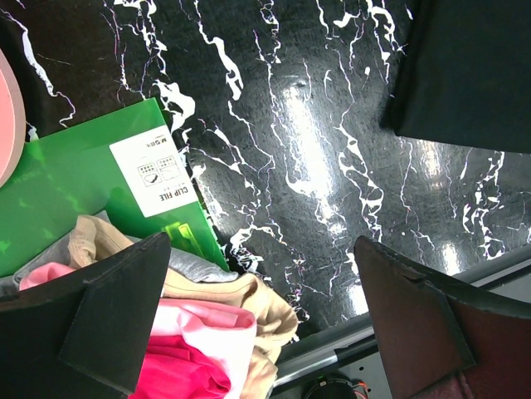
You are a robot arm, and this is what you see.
Quick check: the white label at 148,160 wider than 0.11 metres? Write 1 for yes and 0 for no.
0
If you measured straight from the white label at 148,160 to the green packet at 117,164 with a ruler, what would you get, in m?
0.027 metres.
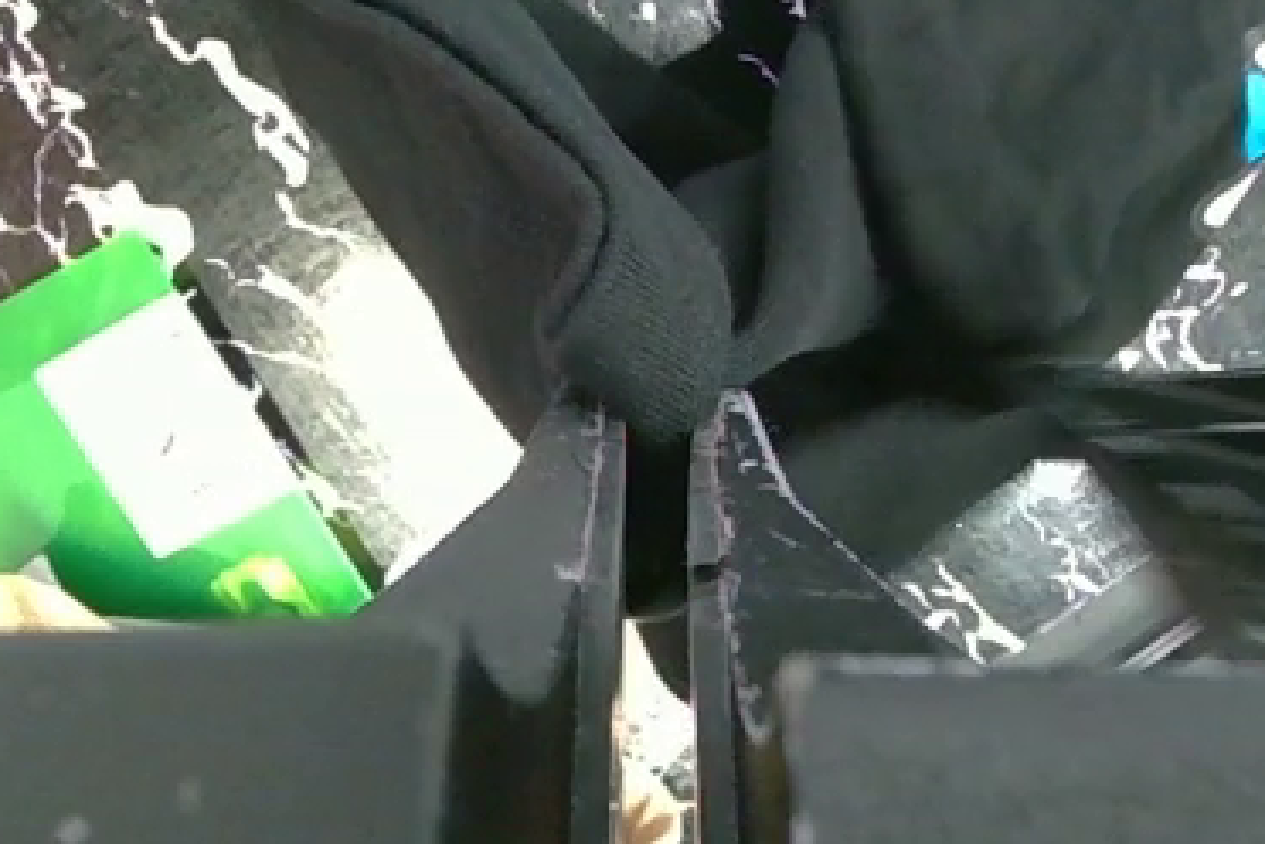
If you measured straight from the white label at 151,403 to the green packet at 76,427 with a ruler, what would you get, in m?
0.025 metres.
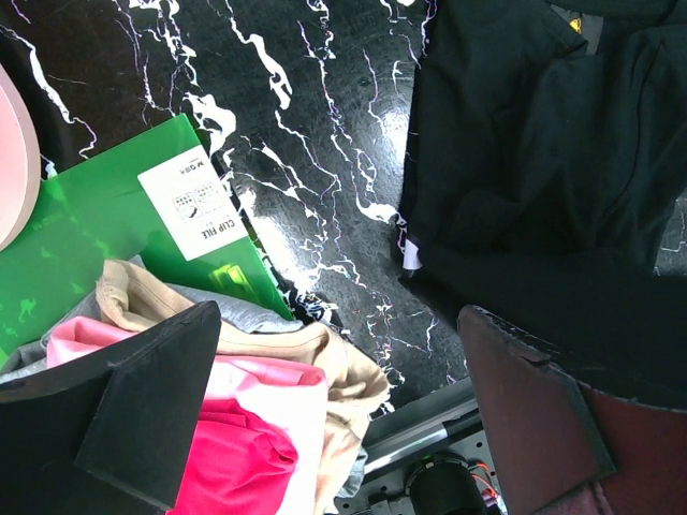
If you measured straight from the white label at 185,190 to the green packet at 148,197 with a ruler, what would you get, in m?
0.028 metres.
